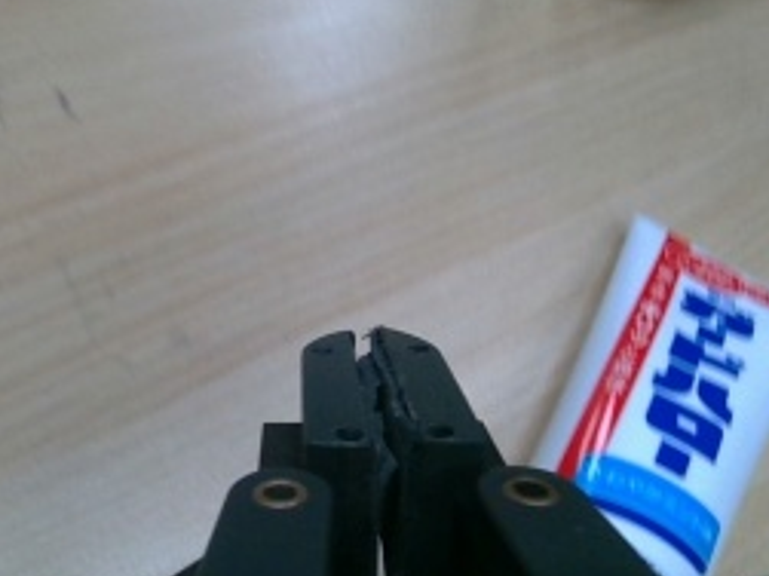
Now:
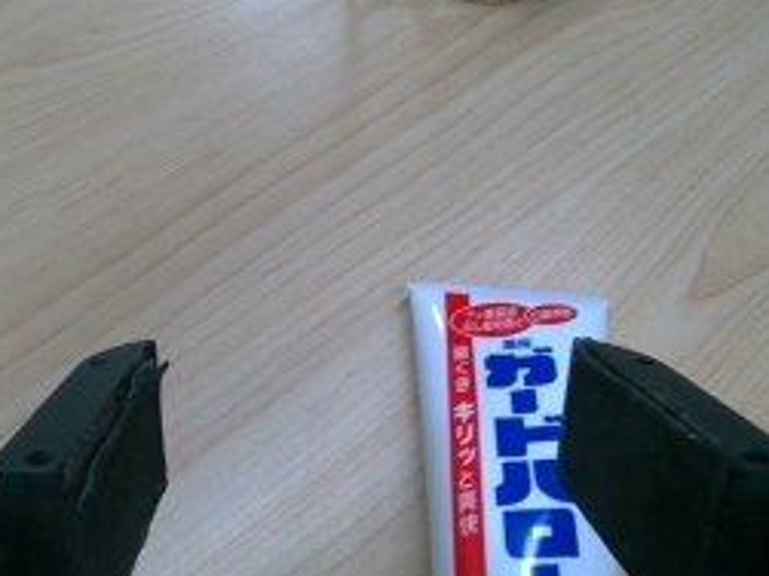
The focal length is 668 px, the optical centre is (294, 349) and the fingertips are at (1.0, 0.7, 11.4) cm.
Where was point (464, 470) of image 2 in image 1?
[630, 347]
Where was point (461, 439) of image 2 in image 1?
[637, 326]
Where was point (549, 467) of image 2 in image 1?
[716, 391]
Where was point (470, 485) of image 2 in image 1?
[630, 361]
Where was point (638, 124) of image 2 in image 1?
[760, 116]
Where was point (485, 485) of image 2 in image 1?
[646, 367]
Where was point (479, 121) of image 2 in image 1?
[605, 87]
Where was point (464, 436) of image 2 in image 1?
[641, 327]
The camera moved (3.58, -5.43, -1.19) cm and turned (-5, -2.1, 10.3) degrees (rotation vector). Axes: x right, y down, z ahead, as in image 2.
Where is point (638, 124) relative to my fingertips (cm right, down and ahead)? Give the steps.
Same point in image 1: (760, 116)
Lens distortion: small
With the camera's turn undone = (760, 116) rotated by (5, 2.1, -10.3) degrees = (759, -47)
Shift in y = -47 − 124 = -171 px
Pixels from centre = -47 − 349 = -396 px
Depth = (focal length × move down − pixels from centre × move ahead) ÷ shift = (668 × (-5.43) − (-396) × (-1.19)) ÷ (-171) = (-3627.24 − 471.24) ÷ (-171) = -4098.48 ÷ (-171) = 24.0 cm
Right of the camera ≈ 12.5 cm
Down from the camera ≈ -8.2 cm
From the fingertips = (right, down, depth) − fingertips = (12.5, -8.2, 24.0) − (1.0, 0.7, 11.4) = (11.5, -8.9, 12.6) cm
Between the fingers? no
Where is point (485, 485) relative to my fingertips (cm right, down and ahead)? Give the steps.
Same point in image 1: (646, 367)
Lens distortion: small
With the camera's turn undone = (646, 367) rotated by (5, 2.1, -10.3) degrees = (672, 242)
Shift in y = 242 − 485 = -243 px
Pixels from centre = 242 − 349 = -107 px
Depth = (focal length × move down − pixels from centre × move ahead) ÷ shift = (668 × (-5.43) − (-107) × (-1.19)) ÷ (-243) = (-3627.24 − 127.33) ÷ (-243) = -3754.57 ÷ (-243) = 15.5 cm
Right of the camera = (x − centre x) × depth ÷ focal length = (485 − 294) × 15.5 ÷ 668 = 4.4 cm
Down from the camera = (y − centre y) × depth ÷ focal length = (485 − 349) × 15.5 ÷ 668 = 3.2 cm
From the fingertips = (right, down, depth) − fingertips = (4.4, 3.2, 15.5) − (1.0, 0.7, 11.4) = (3.4, 2.5, 4.1) cm
Between the fingers? no
